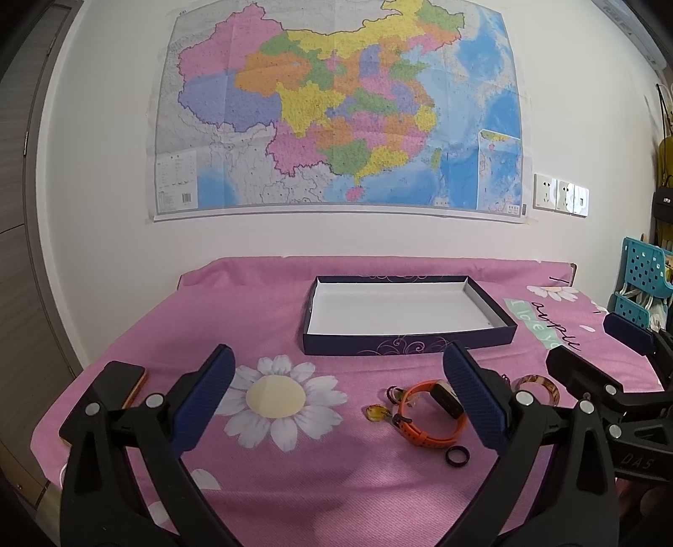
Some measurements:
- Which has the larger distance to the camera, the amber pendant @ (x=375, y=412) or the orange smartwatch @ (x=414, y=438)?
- the amber pendant
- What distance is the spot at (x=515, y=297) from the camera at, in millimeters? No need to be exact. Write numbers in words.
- four hundred thirty-four millimetres
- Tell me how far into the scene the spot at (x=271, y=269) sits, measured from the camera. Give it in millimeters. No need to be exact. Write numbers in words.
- five hundred forty-nine millimetres
